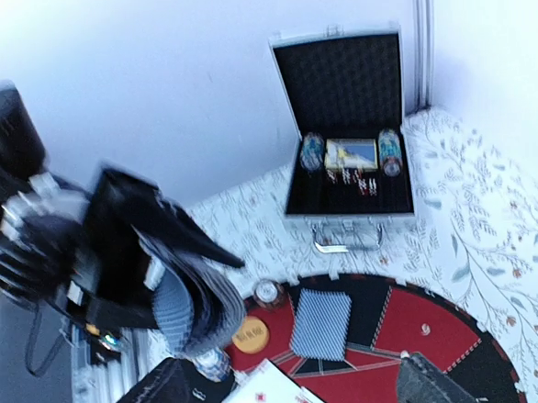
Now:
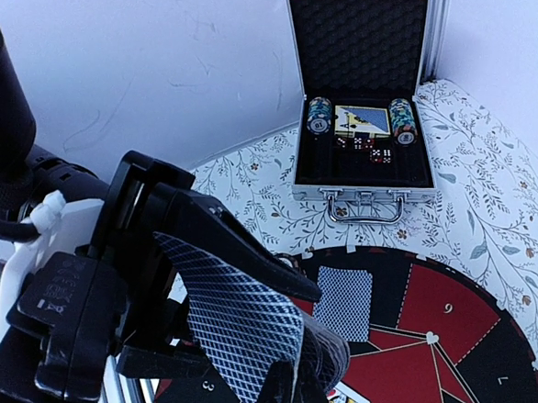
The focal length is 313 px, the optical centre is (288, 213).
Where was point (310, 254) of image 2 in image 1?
[297, 282]
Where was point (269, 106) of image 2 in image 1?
[269, 145]
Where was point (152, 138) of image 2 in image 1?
[164, 177]
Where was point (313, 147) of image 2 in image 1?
[305, 181]
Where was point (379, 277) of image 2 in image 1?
[358, 301]
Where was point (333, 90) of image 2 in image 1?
[325, 127]
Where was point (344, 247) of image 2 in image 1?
[328, 275]
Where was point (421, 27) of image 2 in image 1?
[398, 60]
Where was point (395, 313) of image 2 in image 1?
[371, 334]
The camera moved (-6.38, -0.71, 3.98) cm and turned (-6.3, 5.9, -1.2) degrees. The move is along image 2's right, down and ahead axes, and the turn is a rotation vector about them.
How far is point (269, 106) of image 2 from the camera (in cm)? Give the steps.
In image 1: (269, 145)
Lens distortion: small
Corrected for the turn = (269, 145) rotated by (6.3, -5.9, 1.2) degrees = (237, 106)
Parallax in x = 237 - 269 = -32 px
Pixels from centre = 237 - 288 = -51 px
Depth = (focal length × move right - pixels from centre × move ahead) / parallax = (313 × (-6.38) - (-51) × 3.98) / (-32) = (-1996.94 - (-202.98)) / (-32) = -1793.96 / (-32) = 56.1 cm
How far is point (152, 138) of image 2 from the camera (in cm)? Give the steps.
In image 1: (164, 177)
Lens distortion: too large to triangulate
Depth ≈ 51.0 cm
